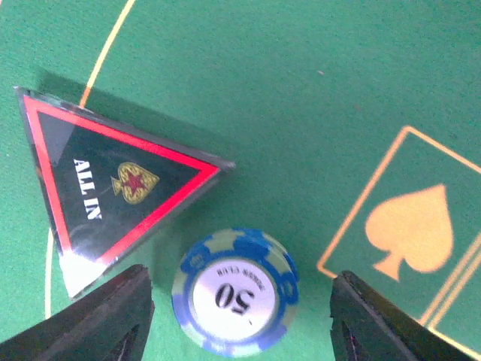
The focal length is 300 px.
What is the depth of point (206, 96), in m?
0.095
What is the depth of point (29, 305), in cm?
10.6
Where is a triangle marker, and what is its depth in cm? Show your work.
Position in the image: (114, 180)
Opposite edges: (42, 94), (152, 230)
Apparent span = sqrt((152 - 42)^2 + (230 - 94)^2) = 175 px
Physical span: about 5.3 cm
Depth = focal length * physical span / apparent span = 300 * 5.3 / 175 = 9.1 cm
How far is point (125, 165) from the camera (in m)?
0.088
